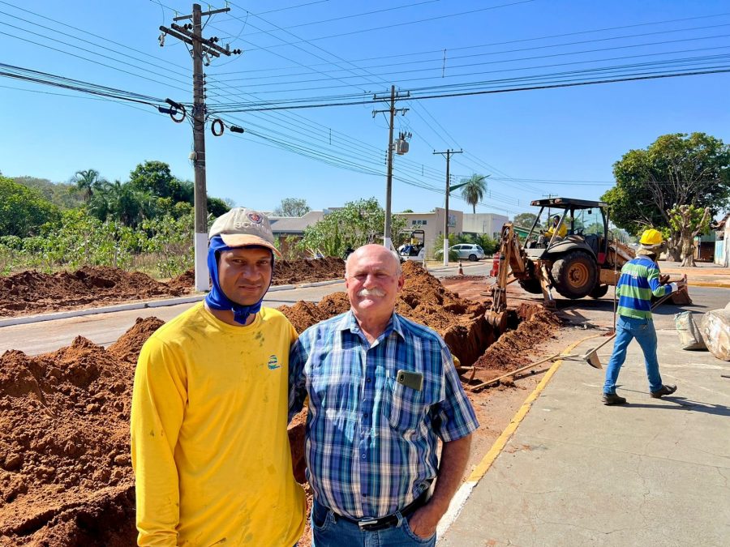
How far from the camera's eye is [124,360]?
505 centimetres

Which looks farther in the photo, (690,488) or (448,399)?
(690,488)

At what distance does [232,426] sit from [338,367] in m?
0.44

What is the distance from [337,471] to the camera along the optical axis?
1.89m

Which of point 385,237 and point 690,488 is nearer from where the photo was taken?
point 690,488

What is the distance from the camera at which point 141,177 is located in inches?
1933

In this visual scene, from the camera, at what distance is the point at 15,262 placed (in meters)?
18.7

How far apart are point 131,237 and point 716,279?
25.8m

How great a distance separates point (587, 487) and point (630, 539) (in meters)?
0.64

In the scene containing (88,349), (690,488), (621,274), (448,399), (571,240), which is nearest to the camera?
(448,399)

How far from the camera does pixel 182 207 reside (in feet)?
149

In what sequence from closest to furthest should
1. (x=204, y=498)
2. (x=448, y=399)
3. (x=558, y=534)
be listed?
(x=204, y=498)
(x=448, y=399)
(x=558, y=534)

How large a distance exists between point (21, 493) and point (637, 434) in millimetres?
4924

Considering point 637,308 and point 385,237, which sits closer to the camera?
point 637,308

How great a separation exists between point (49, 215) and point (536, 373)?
4941 centimetres

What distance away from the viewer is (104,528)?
2.77 m

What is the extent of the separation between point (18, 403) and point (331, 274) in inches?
777

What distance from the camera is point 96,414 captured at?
3.91 m

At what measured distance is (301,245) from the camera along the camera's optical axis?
96.2 feet

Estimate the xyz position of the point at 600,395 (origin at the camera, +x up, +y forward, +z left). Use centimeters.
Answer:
(-142, 589, -276)

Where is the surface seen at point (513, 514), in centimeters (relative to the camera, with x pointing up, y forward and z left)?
(-162, 337, -99)

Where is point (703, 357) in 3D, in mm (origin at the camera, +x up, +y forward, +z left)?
(-1321, 7875, -5302)

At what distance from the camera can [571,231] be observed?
45.6 ft
